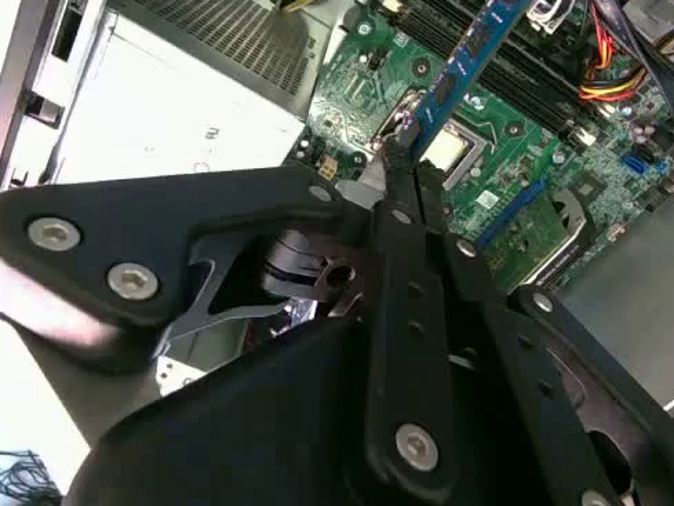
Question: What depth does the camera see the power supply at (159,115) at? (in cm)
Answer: 21.2 centimetres

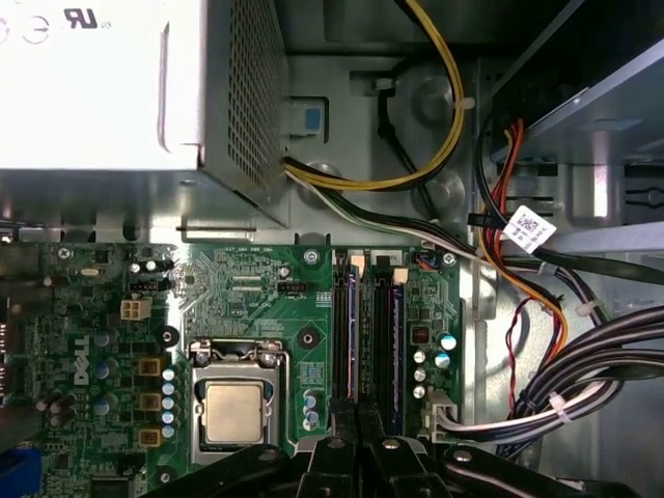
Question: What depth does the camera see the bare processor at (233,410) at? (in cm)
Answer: 21.1 centimetres

